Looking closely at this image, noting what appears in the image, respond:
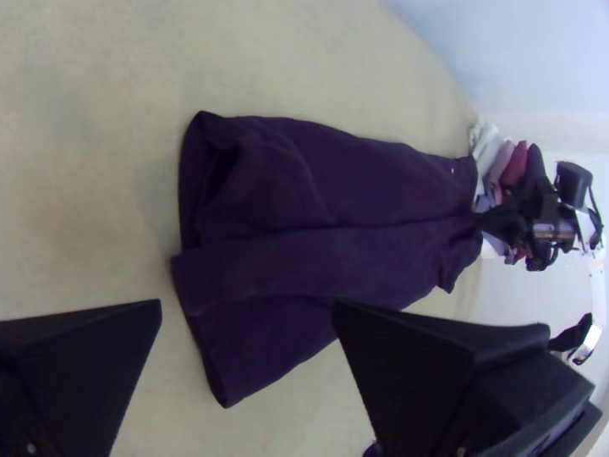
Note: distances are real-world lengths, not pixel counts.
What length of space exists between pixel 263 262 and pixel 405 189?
22.0 centimetres

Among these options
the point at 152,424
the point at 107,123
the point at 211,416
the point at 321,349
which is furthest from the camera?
the point at 321,349

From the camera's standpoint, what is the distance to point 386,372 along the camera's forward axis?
0.250 feet

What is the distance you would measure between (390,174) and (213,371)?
0.821 ft

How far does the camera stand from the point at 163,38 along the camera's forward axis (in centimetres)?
14.4

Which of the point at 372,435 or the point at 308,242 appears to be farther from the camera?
the point at 372,435

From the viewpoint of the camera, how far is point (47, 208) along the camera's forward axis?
0.354 feet

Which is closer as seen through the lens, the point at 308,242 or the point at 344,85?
the point at 308,242

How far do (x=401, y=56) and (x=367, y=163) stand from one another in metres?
0.236

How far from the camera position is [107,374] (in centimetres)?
5.7

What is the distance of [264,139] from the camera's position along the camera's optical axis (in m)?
0.156

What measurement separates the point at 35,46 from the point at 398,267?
36.6 cm

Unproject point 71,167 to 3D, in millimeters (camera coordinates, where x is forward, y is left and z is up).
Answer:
(116, 121, 34)

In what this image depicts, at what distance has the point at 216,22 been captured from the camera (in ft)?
0.553

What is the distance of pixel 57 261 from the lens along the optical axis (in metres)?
0.113

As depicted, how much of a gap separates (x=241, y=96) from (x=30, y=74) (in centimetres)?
14.3

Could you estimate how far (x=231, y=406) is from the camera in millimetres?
183

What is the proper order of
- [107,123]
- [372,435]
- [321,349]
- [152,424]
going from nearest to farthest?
1. [107,123]
2. [152,424]
3. [321,349]
4. [372,435]

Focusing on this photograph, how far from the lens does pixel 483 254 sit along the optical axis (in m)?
0.691

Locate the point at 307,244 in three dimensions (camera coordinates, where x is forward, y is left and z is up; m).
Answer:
(0.199, -0.002, -0.011)

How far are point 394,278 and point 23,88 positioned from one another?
0.350 metres

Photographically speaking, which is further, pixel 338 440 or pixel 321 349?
pixel 338 440

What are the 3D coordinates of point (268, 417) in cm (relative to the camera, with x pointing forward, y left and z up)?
(22.7, 2.5, -17.3)
